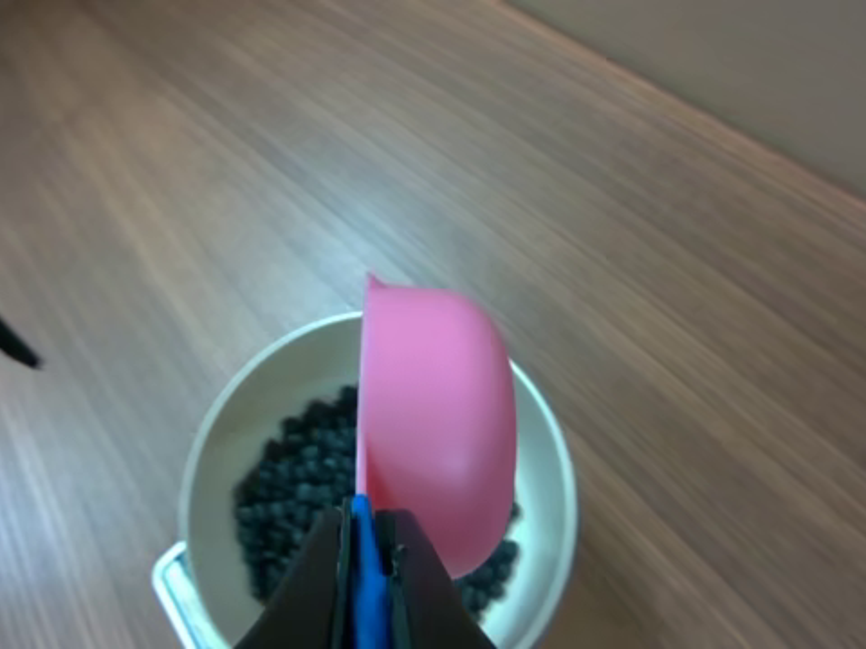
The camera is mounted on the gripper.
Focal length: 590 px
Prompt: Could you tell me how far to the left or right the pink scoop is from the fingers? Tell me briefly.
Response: 1.4 cm right or so.

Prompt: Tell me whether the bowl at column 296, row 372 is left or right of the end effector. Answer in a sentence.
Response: For the bowl at column 296, row 372, it's left.

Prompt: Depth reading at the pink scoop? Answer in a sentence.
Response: That's 12.3 cm.

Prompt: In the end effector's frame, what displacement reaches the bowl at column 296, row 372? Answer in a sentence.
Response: You'd move 3.9 cm left, 7.8 cm down and 19.3 cm forward.

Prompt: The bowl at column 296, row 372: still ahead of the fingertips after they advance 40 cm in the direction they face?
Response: No

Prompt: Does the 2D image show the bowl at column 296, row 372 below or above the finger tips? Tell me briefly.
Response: The bowl at column 296, row 372 appears above the finger tips in the 2D image.

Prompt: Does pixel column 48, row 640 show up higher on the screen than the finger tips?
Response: No.

